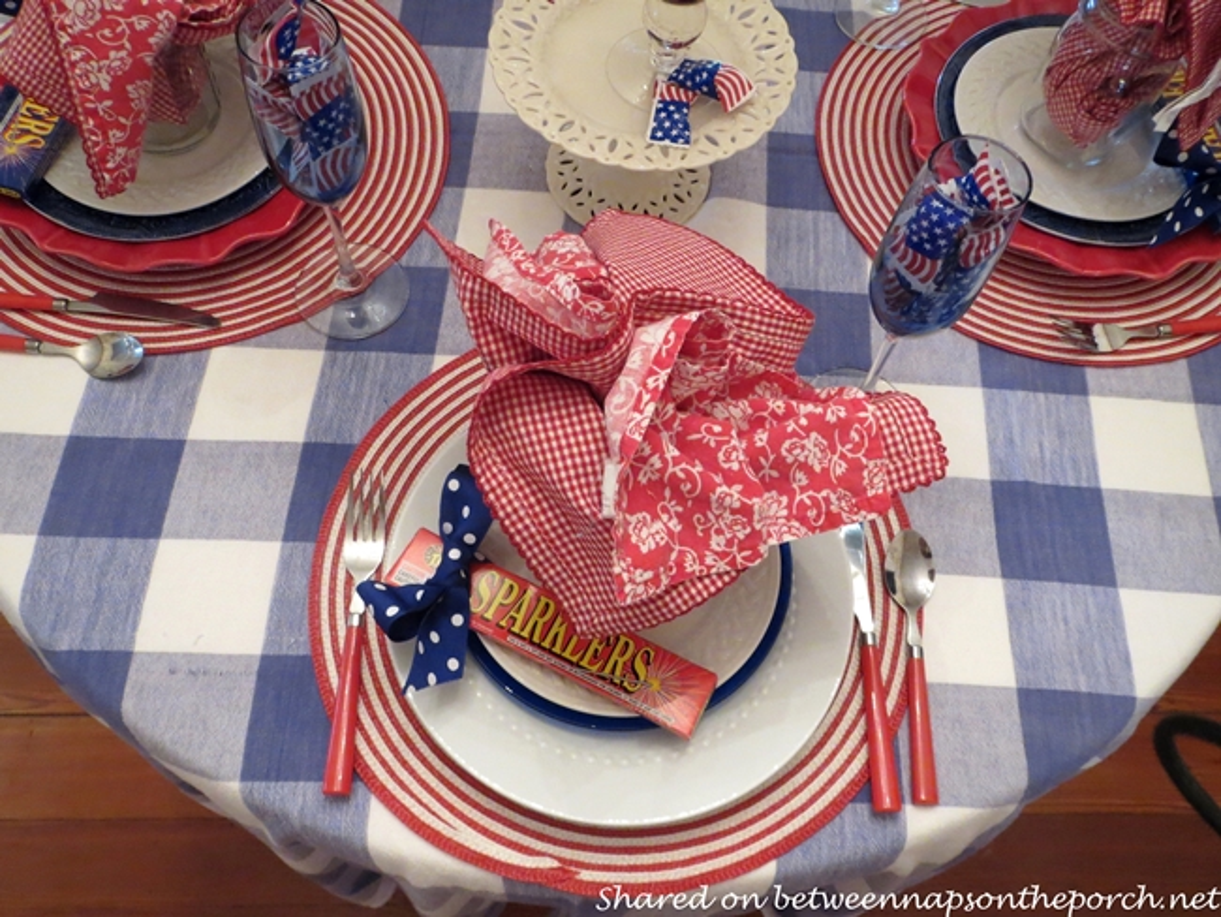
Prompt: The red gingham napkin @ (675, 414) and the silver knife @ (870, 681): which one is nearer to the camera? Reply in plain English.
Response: That would be the red gingham napkin.

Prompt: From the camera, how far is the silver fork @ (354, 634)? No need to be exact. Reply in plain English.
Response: Looks like 83 centimeters.

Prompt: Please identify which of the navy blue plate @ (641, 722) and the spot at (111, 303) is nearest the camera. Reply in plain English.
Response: The navy blue plate @ (641, 722) is nearer.

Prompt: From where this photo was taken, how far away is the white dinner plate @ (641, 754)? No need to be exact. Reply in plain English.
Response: The white dinner plate @ (641, 754) sits about 79 centimeters away.

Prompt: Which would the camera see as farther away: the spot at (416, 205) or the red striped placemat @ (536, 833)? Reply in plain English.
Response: The spot at (416, 205) is deeper.

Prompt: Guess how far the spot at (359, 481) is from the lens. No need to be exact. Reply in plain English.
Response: Roughly 88 centimeters from the viewpoint.

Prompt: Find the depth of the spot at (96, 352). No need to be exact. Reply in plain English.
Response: 93 centimeters.

